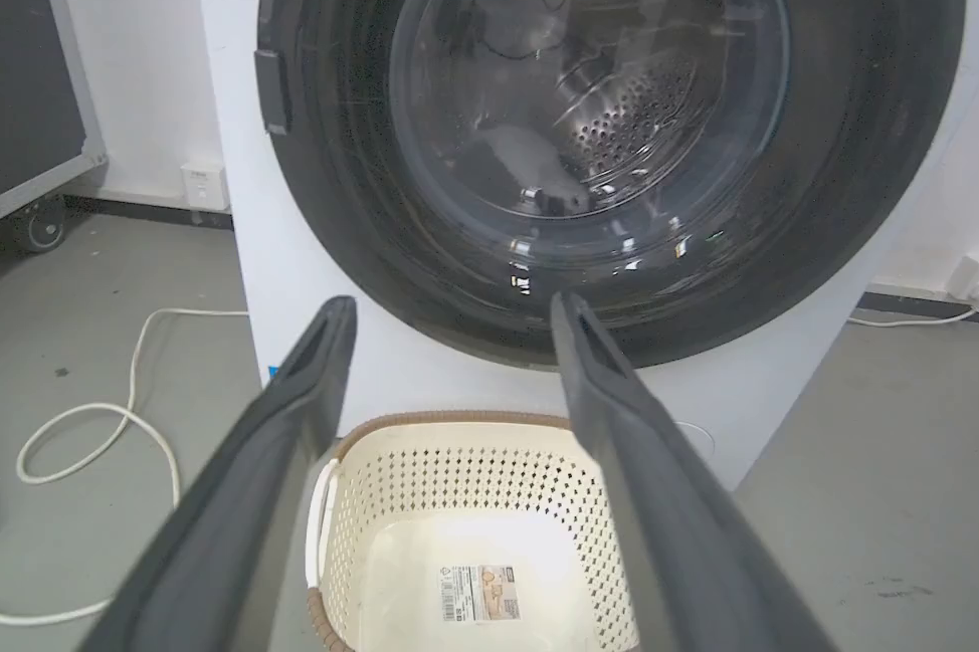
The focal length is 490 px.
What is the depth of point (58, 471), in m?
0.606
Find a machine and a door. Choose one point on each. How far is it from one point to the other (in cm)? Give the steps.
Machine: pixel (453, 303), depth ≈ 45.9 cm
Door: pixel (603, 130), depth ≈ 44.1 cm
Difference across the image ≈ 20.8 cm
Depth difference = 45.9 - 44.1 = 1.8 cm
Total distance = √(difference across the image² + depth difference²) = √(20.8² + 1.8²) = 20.9 cm
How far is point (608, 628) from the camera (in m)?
0.466
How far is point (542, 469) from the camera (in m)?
0.567
